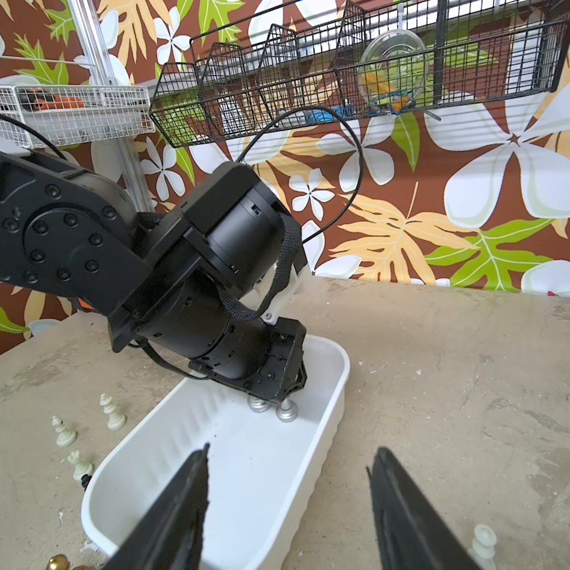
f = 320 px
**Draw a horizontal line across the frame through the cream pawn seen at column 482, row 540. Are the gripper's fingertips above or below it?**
Above

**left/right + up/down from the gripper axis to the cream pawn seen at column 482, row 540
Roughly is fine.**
Right by 12 centimeters / down by 14 centimeters

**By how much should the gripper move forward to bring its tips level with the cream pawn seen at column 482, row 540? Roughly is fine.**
Around 5 centimeters

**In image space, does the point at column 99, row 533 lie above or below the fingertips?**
Below

